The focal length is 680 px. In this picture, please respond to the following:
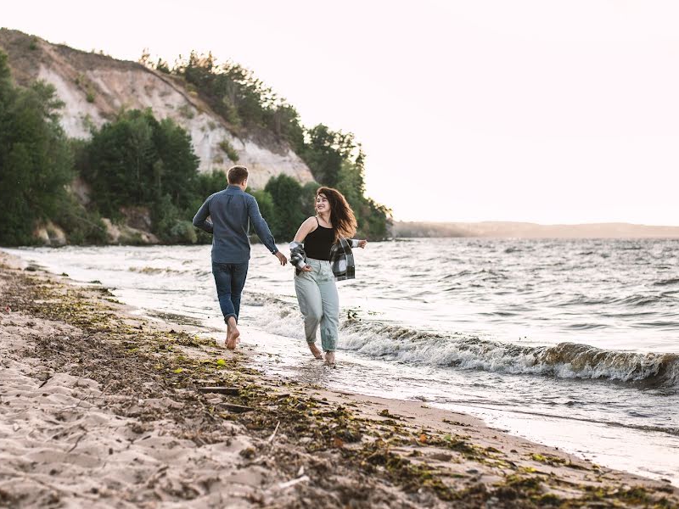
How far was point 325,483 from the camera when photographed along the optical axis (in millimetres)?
3333

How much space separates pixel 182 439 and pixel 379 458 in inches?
44.6

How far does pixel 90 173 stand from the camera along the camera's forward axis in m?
65.9

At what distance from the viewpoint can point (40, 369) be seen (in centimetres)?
556

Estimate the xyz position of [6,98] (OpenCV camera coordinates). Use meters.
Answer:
(-23.41, -10.94, 47.31)

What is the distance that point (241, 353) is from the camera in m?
8.09

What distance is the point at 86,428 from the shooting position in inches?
154

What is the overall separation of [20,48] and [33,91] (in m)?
23.7

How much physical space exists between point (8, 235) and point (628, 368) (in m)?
47.3

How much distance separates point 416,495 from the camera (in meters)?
3.36

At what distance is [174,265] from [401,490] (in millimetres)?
23997

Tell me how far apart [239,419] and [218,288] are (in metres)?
4.23

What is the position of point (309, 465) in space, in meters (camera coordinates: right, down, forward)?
(-0.16, 1.11, 3.58)

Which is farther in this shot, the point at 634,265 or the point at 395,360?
the point at 634,265

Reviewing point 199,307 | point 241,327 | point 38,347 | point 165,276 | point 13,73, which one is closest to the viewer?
point 38,347

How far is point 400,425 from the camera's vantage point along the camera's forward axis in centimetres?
484

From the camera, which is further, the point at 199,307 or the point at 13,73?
the point at 13,73

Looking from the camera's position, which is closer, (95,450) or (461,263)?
(95,450)

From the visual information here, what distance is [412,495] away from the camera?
11.0 feet

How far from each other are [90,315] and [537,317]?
7869mm

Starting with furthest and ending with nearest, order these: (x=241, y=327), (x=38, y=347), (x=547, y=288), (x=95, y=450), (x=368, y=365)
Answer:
(x=547, y=288) → (x=241, y=327) → (x=368, y=365) → (x=38, y=347) → (x=95, y=450)

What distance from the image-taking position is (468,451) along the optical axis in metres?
4.25

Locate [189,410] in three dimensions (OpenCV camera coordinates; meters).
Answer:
(-1.01, 1.05, 4.58)
